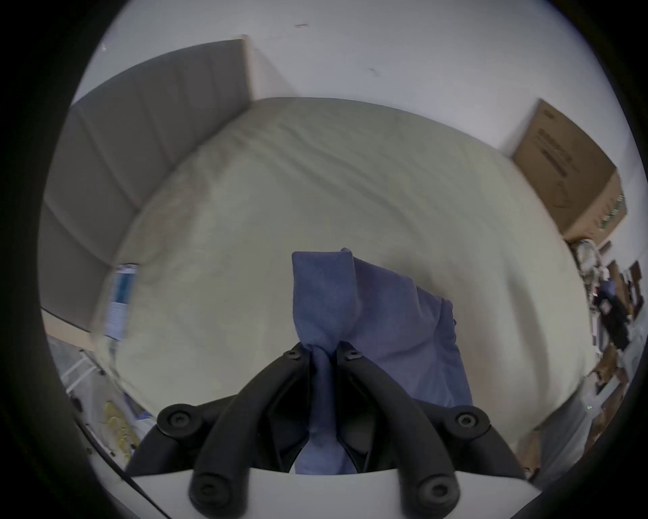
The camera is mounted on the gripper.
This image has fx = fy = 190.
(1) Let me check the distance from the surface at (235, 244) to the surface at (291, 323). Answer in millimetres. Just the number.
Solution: 155
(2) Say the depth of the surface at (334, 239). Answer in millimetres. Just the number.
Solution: 294
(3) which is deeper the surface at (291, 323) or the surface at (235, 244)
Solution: surface at (235, 244)
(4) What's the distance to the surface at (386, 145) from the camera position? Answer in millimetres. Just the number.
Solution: 458
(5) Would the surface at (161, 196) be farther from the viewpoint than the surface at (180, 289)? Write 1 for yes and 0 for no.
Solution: 1
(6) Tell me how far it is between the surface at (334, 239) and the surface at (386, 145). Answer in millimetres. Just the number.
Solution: 369
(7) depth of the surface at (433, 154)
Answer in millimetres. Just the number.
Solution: 467
